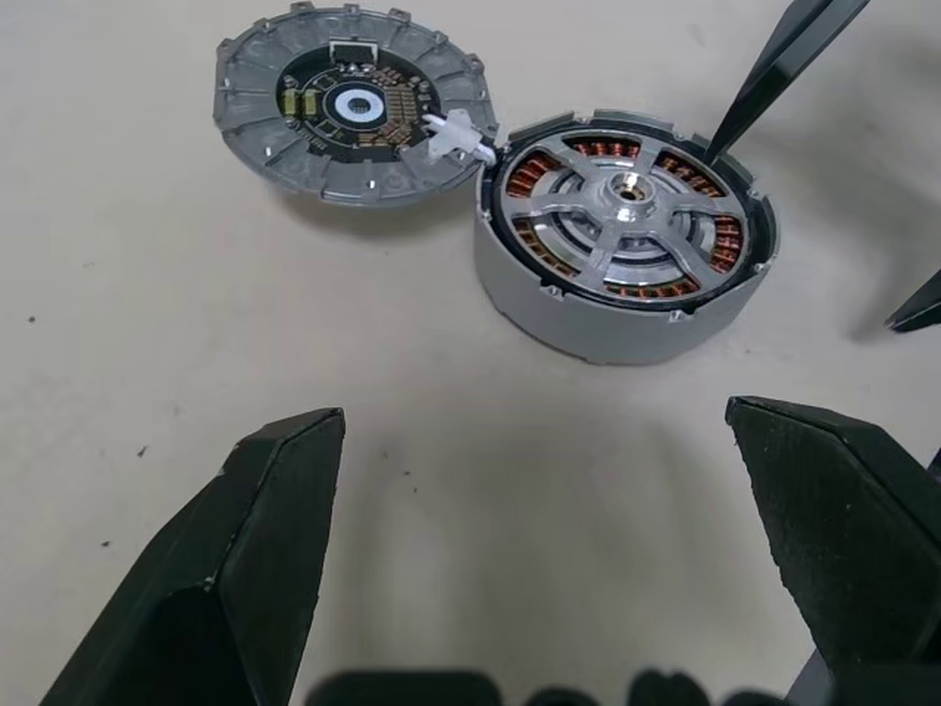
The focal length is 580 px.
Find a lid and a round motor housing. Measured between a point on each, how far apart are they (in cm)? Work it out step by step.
Lid: pixel (331, 94), depth: about 17.7 cm
Round motor housing: pixel (622, 250), depth: about 16.3 cm
Gap in the image plane: about 9.9 cm
Depth gap = 17.7 - 16.3 = 1.4 cm
Total distance = sqrt(gap in the image plane^2 + depth gap^2) = sqrt(9.9^2 + 1.4^2) = 10.0 cm
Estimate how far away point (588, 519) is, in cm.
14.9
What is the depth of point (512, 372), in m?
0.172
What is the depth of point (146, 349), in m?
0.166
